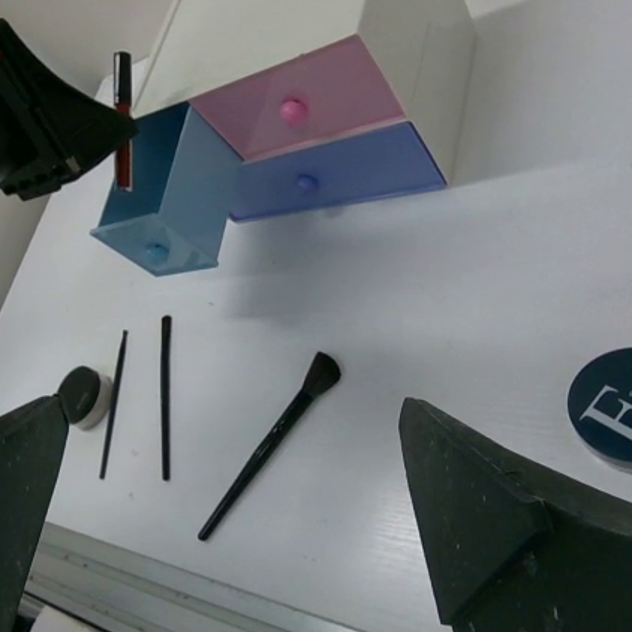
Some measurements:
the pink drawer at <331, 93> lateral side vs the fingertips: right
the blue drawer at <165, 225> horizontal side vs hand: left
fingers to the pink drawer at <331, 93> forward along the approach axis: 12 inches
the blue drawer at <165, 225> distance to camera: 17 inches
